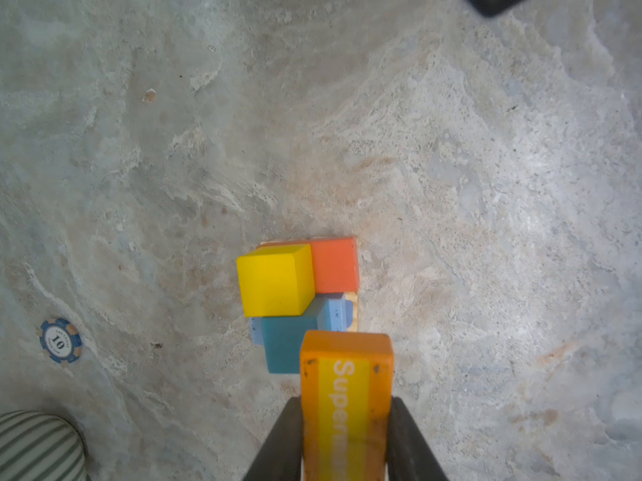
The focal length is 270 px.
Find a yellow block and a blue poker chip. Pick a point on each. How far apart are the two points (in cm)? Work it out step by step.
Yellow block: at (346, 361), depth ≈ 8.0 cm
Blue poker chip: at (60, 338), depth ≈ 23.6 cm
Gap in the image plane ≈ 25.3 cm
Depth gap = 23.6 - 8.0 = 15.6 cm
Total distance = √(gap in the image plane² + depth gap²) = √(25.3² + 15.6²) = 29.7 cm
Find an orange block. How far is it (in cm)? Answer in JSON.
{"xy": [336, 254], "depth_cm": 15.6}
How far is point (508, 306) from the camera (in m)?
0.17
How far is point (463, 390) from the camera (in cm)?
19.0
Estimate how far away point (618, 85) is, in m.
0.15
